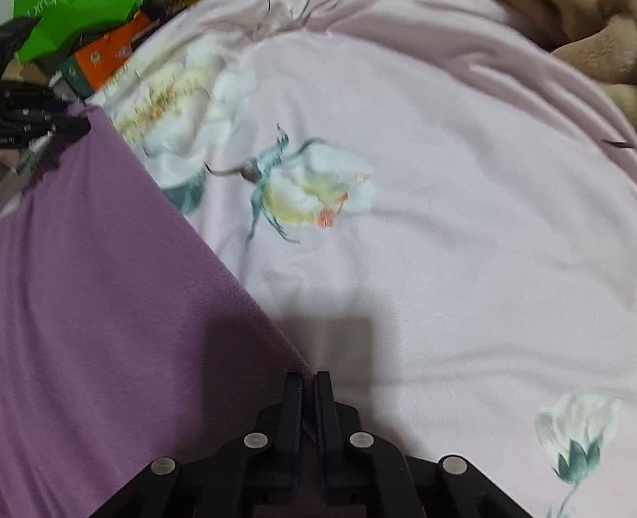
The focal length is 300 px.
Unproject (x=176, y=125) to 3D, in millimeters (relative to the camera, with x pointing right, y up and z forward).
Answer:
(-107, 107, 199)

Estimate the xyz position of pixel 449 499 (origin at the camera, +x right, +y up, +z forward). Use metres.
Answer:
(0.032, -0.056, 0.050)

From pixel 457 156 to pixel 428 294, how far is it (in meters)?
0.091

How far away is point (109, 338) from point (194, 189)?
0.342 feet

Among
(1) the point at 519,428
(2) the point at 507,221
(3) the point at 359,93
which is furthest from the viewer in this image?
(3) the point at 359,93

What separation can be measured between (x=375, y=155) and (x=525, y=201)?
9.5 cm

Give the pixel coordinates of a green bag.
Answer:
(77, 9)

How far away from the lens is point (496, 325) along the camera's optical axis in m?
0.127

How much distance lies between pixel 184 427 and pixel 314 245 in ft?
0.365

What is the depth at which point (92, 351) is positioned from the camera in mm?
132

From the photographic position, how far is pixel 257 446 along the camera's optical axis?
0.223ft

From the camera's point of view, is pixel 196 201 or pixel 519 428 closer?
pixel 519 428

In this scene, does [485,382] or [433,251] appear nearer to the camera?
[485,382]

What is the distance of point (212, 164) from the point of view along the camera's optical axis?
0.183m

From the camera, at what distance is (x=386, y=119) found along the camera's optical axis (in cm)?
18.1

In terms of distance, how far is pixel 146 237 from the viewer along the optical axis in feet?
0.507

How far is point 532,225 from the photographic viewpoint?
142 millimetres

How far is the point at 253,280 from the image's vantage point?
15.0 cm

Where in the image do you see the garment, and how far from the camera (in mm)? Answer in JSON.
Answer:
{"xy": [67, 326], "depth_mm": 138}
